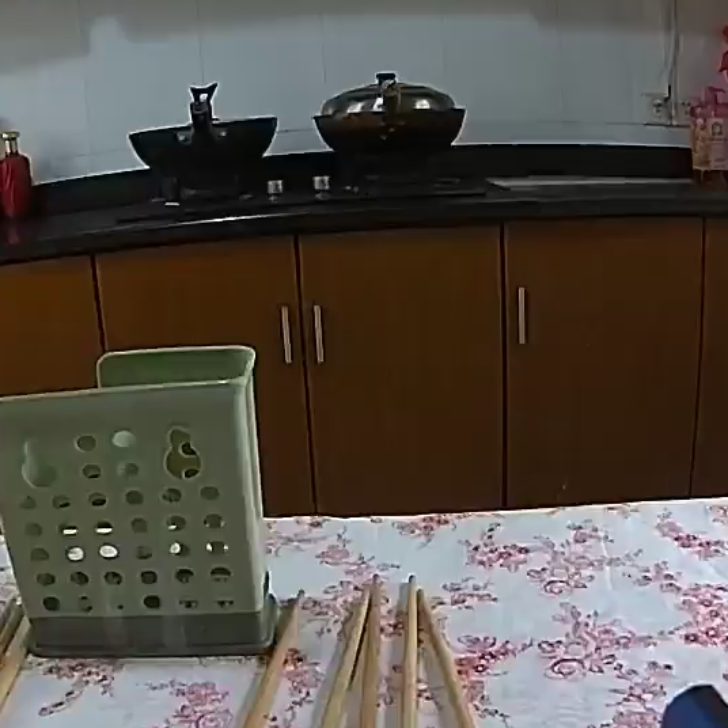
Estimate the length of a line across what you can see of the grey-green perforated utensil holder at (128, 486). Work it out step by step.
Real size ≈ 15.2 cm
Opposite edges: (109, 354), (136, 655)
Size in the image = √((136 − 109)² + (655 − 354)²) = 302 px
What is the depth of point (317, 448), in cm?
158.6
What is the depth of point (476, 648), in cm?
39.9
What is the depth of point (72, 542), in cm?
38.6
